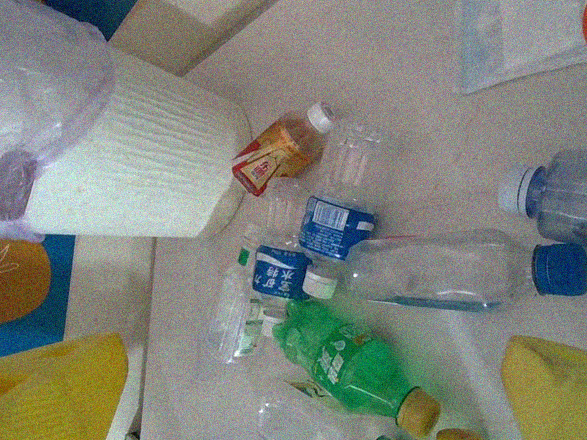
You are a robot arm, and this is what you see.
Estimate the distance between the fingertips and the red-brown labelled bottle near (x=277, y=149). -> roughly 32.9 cm
